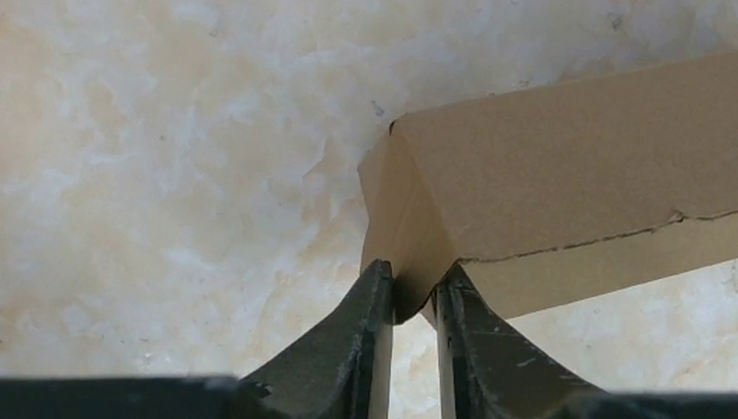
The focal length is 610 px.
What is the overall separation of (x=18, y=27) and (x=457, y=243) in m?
0.301

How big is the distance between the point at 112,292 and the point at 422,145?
0.249m

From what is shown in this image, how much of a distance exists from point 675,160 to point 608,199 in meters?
0.024

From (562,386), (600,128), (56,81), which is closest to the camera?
(562,386)

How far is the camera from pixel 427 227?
145 millimetres

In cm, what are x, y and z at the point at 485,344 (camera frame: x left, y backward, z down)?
(-1.8, -9.2, 2.1)

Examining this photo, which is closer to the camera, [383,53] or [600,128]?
[600,128]

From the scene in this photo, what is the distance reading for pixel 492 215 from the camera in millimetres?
141

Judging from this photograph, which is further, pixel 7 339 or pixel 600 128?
pixel 7 339

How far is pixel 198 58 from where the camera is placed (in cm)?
33.7

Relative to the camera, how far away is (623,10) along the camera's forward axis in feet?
1.155

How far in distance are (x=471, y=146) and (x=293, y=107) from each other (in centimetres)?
20.5

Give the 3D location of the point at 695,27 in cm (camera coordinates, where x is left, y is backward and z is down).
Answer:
(-20.1, -35.5, -11.2)

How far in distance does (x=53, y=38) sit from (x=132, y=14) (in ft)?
0.139

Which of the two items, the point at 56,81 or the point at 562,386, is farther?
the point at 56,81

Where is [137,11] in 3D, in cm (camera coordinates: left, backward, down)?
(12.4, -33.4, -10.7)

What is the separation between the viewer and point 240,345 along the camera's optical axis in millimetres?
346

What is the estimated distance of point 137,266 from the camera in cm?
34.0

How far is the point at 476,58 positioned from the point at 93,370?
276mm

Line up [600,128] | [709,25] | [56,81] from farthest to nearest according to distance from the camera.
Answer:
[709,25] → [56,81] → [600,128]

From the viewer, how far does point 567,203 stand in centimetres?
14.4

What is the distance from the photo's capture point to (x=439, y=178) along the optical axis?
14.6cm

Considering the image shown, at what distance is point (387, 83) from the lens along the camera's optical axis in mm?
345
